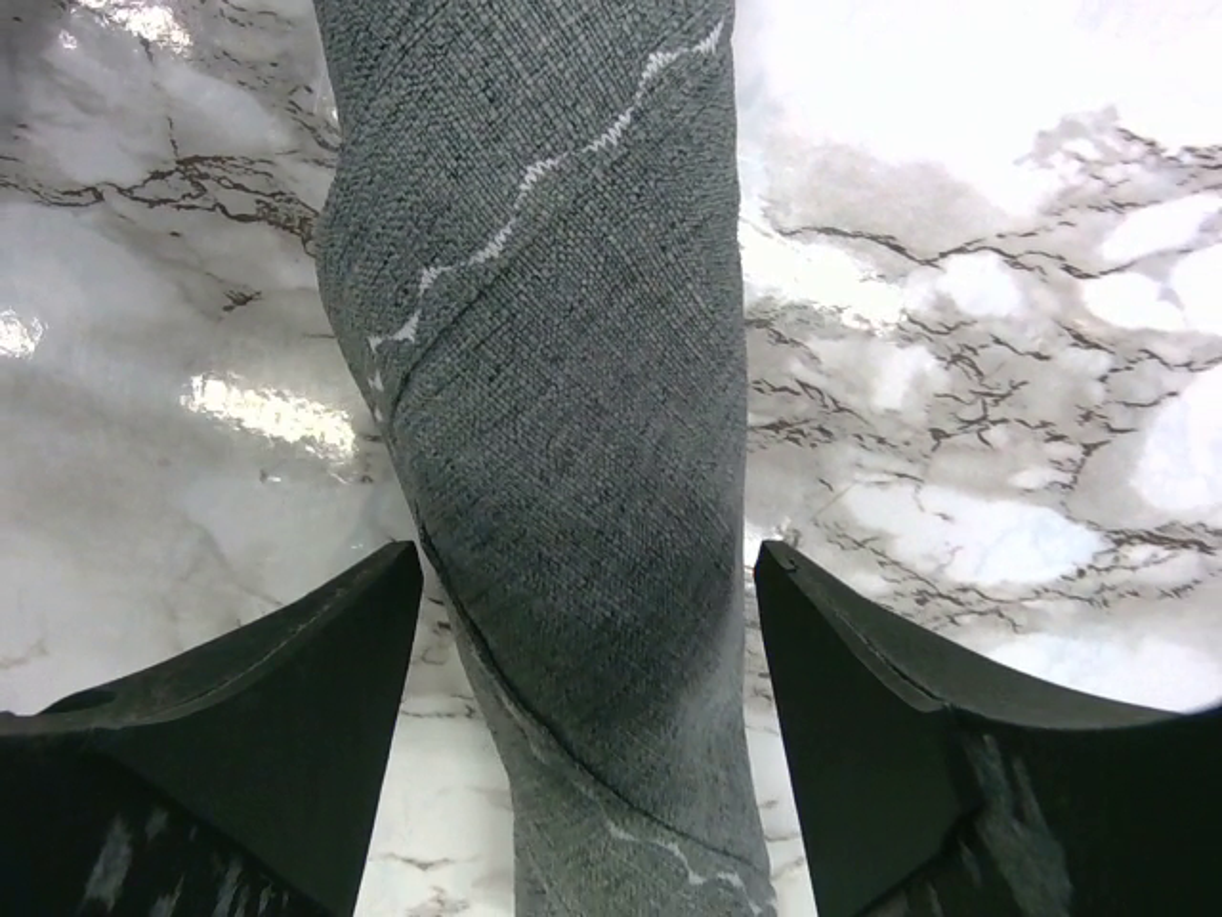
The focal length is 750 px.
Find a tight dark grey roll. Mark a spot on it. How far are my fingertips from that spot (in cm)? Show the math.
Where the fingertips would meet: at (585, 562), depth ≈ 14.9 cm
Tight dark grey roll: at (531, 281), depth ≈ 11.2 cm
Forward = object depth - fingertip depth = 11.2 - 14.9 = -3.7 cm
Right of the fingertips ≈ -0.7 cm
Down from the fingertips ≈ -4.7 cm
Distance = √(forward² + right² + down²) = √((-3.7)² + (-0.7)² + (-4.7)²) = 6.0 cm
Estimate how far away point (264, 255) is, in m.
0.147
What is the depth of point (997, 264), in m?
0.168
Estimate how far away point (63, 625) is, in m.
0.165
